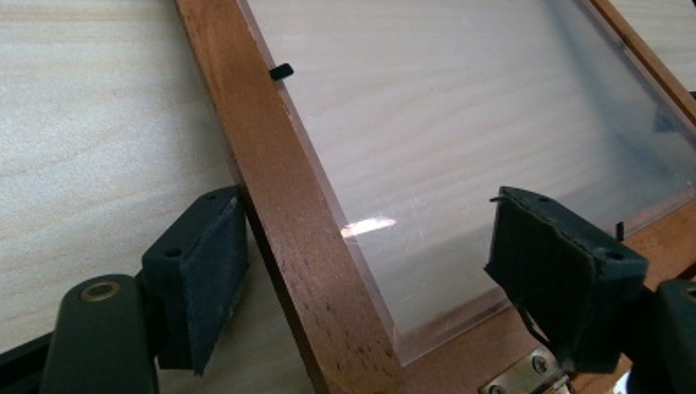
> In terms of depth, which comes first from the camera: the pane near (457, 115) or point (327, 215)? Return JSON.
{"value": "point (327, 215)"}
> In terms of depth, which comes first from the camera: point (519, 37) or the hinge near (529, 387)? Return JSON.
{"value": "hinge near (529, 387)"}
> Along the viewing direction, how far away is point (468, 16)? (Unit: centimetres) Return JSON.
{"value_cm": 21.1}
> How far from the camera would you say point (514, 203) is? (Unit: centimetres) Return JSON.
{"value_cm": 8.9}
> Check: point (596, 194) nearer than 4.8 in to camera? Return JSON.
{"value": false}
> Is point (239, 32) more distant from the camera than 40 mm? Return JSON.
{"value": true}
